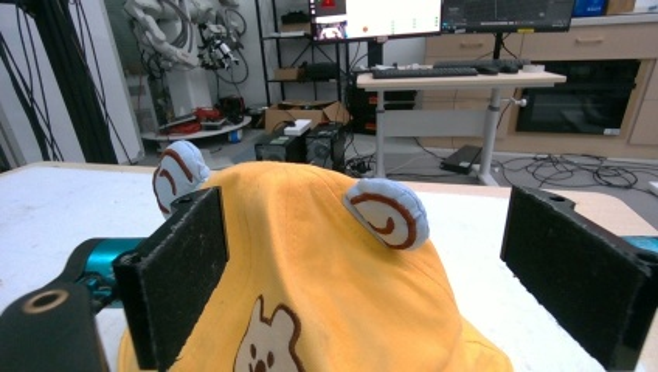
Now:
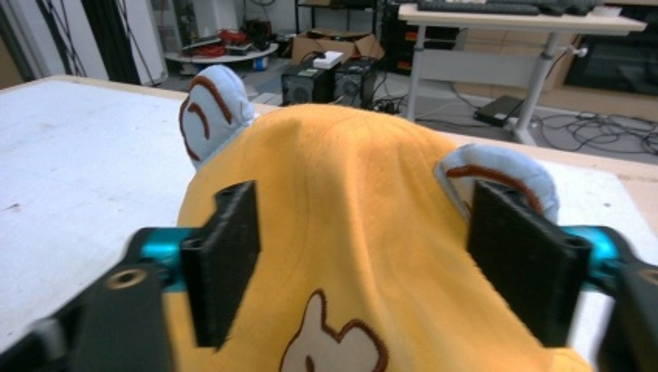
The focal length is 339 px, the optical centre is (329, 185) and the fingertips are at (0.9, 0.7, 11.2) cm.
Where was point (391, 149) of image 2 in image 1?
[304, 187]
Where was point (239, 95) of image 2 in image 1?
[197, 160]
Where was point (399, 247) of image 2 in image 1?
[321, 259]
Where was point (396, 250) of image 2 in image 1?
[318, 261]
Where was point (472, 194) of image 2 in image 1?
[373, 216]
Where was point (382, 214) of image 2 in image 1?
[302, 234]
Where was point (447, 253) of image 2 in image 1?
[363, 264]
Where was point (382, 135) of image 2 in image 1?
[296, 177]
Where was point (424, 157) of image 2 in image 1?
[332, 191]
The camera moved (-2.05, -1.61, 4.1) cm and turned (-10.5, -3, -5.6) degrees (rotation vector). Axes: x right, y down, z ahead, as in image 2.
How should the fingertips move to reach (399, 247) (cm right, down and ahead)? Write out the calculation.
In image 1: (321, 259)
Lens distortion: small
Corrected for the turn = (321, 259) rotated by (10.5, 3, 5.6) degrees = (335, 196)
Disparity in x = 335 - 399 = -64 px
Pixels from centre = 335 - 329 = 6 px
Depth = (focal length · move right - pixels from centre · move ahead) / disparity = (339 · (-2.05) - 6 · 4.1) / (-64) = (-694.95 - 24.6) / (-64) = -719.55 / (-64) = 11.2 cm
Right of the camera = (x - centre x) · depth / focal length = (399 - 329) · 11.2 / 339 = 2.3 cm
Down from the camera = (y - centre y) · depth / focal length = (247 - 185) · 11.2 / 339 = 2.0 cm
Offset = (right, down, depth) - fingertips = (2.3, 2.0, 11.2) - (0.9, 0.7, 11.2) = (1.4, 1.3, 0.0) cm
Between the fingers? maybe
